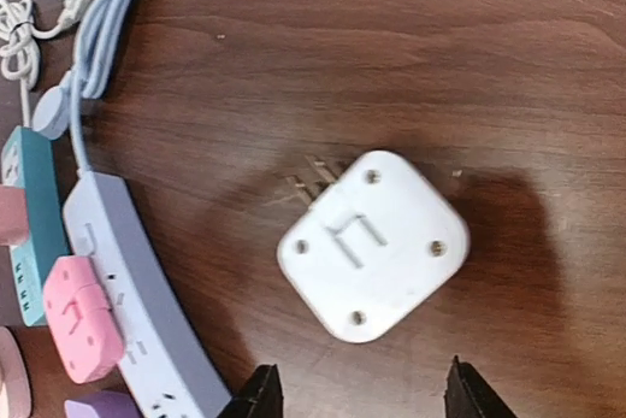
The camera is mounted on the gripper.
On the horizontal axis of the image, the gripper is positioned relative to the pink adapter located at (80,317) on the right.
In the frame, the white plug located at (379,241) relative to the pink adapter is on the right.
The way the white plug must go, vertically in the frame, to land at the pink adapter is down.
